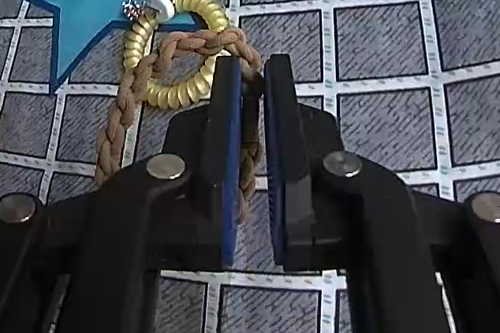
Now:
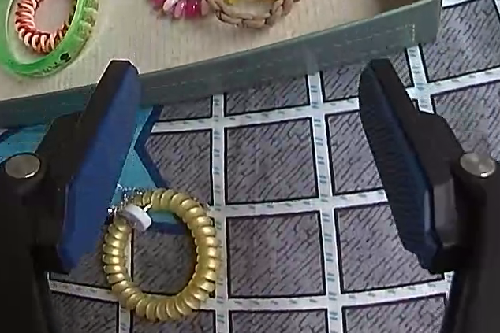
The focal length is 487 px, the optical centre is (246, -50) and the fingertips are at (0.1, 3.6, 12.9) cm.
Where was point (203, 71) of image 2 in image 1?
out of view
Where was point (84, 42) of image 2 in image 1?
out of view
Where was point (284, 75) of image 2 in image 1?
out of view
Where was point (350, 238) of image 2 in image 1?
[346, 33]
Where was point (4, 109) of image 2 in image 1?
out of view
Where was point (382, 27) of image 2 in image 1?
out of view
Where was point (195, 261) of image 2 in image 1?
[208, 54]
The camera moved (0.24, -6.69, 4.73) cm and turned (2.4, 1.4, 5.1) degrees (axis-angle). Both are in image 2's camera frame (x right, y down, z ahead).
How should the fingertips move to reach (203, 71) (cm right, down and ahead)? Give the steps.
Match in image 1: out of view, so can't triangulate
Estimated depth ≈ 18.3 cm
Right of the camera = (x - centre x) · depth / focal length = (203 - 246) · 18.3 / 487 = -1.6 cm
Down from the camera = (y - centre y) · depth / focal length = (71 - (-50)) · 18.3 / 487 = 4.5 cm
From the fingertips = (right, down, depth) - fingertips = (-1.6, 4.5, 18.3) - (0.1, 3.6, 12.9) = (-1.7, 0.9, 5.4) cm
Would closing now pinch that exact spot? no
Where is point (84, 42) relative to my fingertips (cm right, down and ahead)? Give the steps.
Match in image 1: out of view, so can't triangulate
Estimated depth ≈ 24.1 cm
Right of the camera ≈ -8.4 cm
Down from the camera ≈ 4.8 cm
From the fingertips = (right, down, depth) - fingertips = (-8.4, 4.8, 24.1) - (0.1, 3.6, 12.9) = (-8.5, 1.2, 11.2) cm
Would closing now pinch that exact spot? no
